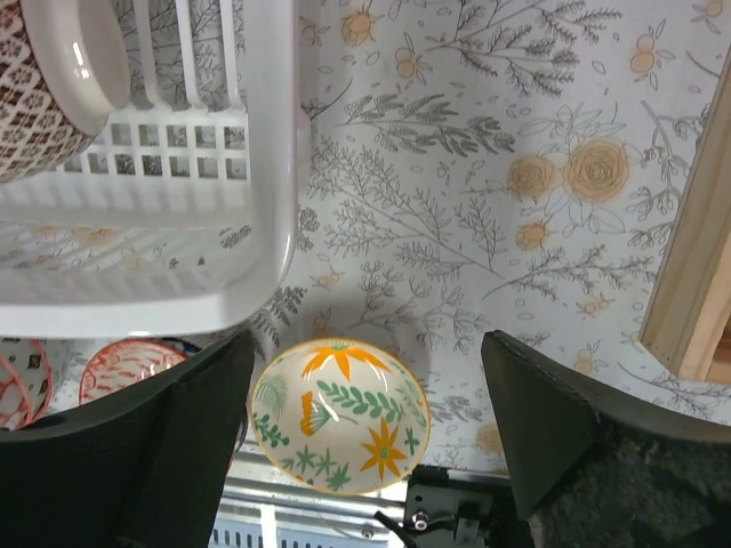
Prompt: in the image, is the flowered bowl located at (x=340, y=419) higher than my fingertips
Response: No.

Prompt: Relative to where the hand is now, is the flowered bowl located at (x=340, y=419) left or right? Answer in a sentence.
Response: Horizontally, the flowered bowl located at (x=340, y=419) is offset from the gripper to the left.

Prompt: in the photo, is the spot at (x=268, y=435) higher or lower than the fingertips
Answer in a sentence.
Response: In the photo, the spot at (x=268, y=435) appears lower than the fingertips.

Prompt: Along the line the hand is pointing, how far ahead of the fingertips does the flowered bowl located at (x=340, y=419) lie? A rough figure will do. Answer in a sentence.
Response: The forward offset of the flowered bowl located at (x=340, y=419) from the gripper's fingertips along the gripper's pointing direction is 6 centimetres.

